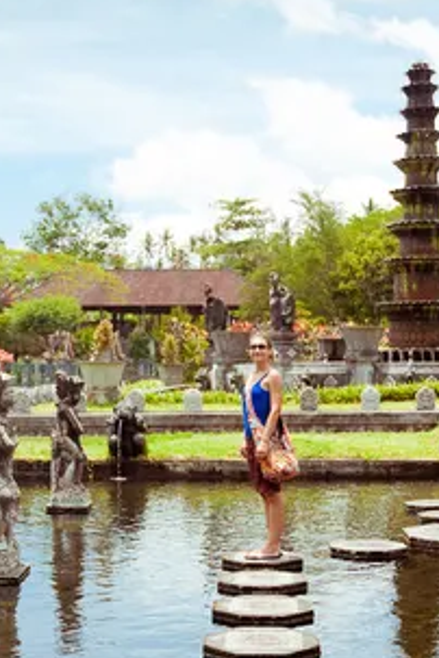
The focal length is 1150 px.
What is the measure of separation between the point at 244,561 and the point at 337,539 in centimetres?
225

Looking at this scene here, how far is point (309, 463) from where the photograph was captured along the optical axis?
63.5 feet

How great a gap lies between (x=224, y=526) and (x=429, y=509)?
9.00 ft

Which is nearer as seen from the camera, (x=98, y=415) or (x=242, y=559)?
(x=242, y=559)

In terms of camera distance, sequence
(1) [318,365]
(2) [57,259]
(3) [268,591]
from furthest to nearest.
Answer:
(2) [57,259]
(1) [318,365]
(3) [268,591]

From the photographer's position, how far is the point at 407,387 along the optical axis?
108 feet

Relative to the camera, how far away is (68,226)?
70551mm

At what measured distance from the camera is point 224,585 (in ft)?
33.3

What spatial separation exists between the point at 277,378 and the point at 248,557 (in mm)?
1869

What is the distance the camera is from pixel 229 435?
2297 centimetres

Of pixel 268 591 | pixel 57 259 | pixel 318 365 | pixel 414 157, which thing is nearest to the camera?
pixel 268 591

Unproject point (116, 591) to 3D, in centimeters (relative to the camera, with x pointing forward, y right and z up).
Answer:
(1042, -95, -241)

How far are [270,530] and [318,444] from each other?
31.3 ft

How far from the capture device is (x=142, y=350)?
60.6 metres

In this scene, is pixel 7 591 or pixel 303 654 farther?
pixel 7 591

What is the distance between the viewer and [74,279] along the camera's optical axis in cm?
5970

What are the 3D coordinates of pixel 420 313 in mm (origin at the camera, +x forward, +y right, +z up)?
(48035, 8399, 625)

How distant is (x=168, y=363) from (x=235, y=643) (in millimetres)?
36386

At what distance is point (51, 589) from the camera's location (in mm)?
10474

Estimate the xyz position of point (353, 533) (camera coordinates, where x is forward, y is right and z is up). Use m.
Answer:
(13.51, 1.59, -2.42)

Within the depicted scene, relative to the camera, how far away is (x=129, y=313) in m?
68.6

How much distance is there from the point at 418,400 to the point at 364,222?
39.5 metres
